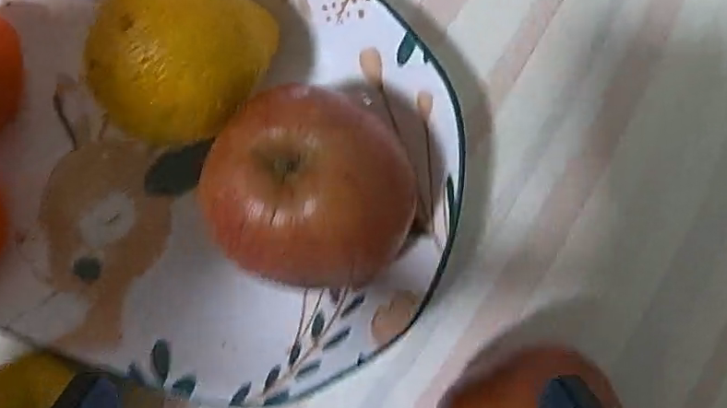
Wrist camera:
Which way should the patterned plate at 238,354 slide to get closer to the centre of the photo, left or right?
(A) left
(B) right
B
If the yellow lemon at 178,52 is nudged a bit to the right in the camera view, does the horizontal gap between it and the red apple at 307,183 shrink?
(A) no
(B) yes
B
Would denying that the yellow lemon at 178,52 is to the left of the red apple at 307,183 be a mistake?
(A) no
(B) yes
B
